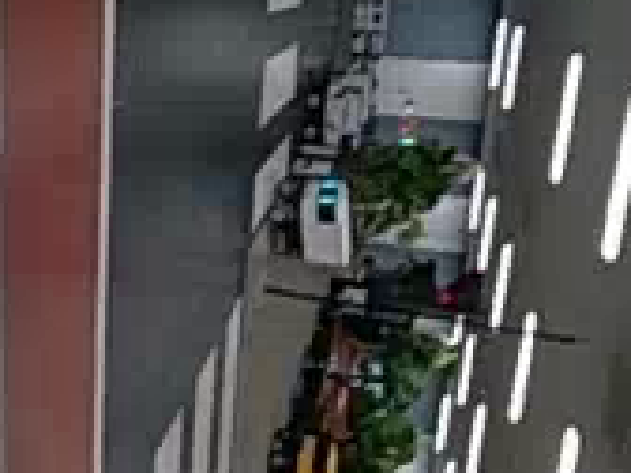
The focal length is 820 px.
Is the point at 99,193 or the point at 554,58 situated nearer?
the point at 99,193

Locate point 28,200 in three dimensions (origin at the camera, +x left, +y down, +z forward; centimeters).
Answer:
(99.1, -11.9, 269.3)

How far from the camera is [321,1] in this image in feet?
32.081

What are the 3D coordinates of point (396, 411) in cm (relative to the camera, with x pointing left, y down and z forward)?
(-113.3, 265.7, 1325.1)

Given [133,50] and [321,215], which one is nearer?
[133,50]

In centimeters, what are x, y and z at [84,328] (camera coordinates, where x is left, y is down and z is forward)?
(96.9, 39.2, 334.0)

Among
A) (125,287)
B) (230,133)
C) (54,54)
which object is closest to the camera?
(54,54)

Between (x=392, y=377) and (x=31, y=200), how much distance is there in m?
11.653

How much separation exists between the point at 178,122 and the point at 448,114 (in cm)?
1176.1

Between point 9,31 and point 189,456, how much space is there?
3.795 m

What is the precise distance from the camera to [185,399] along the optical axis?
5.314 meters

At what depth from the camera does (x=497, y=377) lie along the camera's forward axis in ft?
35.632

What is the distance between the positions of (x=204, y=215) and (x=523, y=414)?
519.0cm

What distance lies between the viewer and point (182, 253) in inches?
187.15

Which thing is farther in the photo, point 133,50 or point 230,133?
point 230,133

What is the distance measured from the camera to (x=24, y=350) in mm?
2809

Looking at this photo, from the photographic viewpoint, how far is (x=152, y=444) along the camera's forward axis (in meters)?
4.608

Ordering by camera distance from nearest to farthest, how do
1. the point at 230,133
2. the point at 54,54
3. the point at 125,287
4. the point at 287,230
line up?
the point at 54,54, the point at 125,287, the point at 230,133, the point at 287,230

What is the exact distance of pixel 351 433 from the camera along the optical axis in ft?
39.116

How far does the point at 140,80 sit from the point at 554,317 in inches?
226.91

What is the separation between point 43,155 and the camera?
275.7cm

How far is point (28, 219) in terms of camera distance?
106.74 inches

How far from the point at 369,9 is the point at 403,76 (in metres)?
1.434
